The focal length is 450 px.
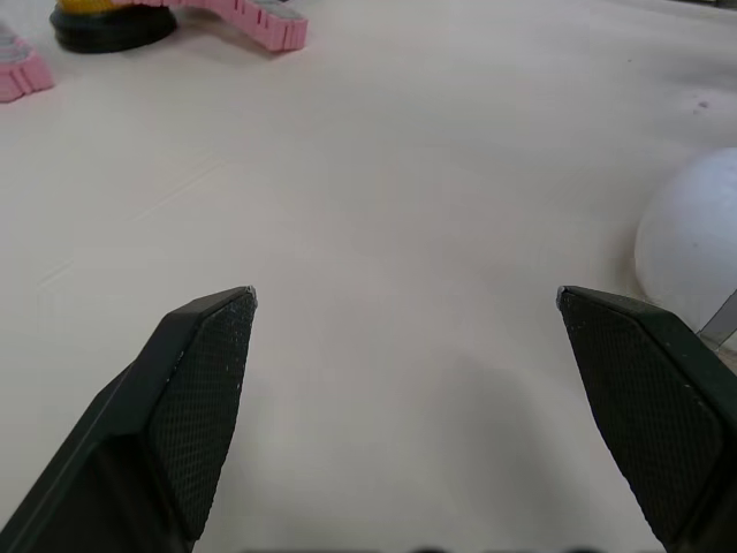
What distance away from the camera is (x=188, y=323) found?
7.3 cm

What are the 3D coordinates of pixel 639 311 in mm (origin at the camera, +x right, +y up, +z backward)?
(45, -6, -75)

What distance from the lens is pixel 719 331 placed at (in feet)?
0.444

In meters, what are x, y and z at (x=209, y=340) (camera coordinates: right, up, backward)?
(-0.027, -0.011, -0.075)

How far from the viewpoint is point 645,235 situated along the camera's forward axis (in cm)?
16.2

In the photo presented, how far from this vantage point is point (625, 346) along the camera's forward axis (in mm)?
75

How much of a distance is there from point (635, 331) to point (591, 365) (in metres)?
0.019

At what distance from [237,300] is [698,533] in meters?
0.083

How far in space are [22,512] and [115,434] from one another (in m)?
0.013

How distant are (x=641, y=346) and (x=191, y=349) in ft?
0.231

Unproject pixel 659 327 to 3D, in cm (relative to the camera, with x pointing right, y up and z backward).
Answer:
(4.6, -0.9, -7.1)

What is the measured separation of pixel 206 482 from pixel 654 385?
0.235ft

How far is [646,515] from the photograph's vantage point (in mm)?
72

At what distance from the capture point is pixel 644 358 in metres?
0.070

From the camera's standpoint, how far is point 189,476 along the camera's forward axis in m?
0.066

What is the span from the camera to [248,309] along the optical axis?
3.83 inches

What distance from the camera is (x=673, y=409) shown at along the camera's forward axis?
6.4 centimetres
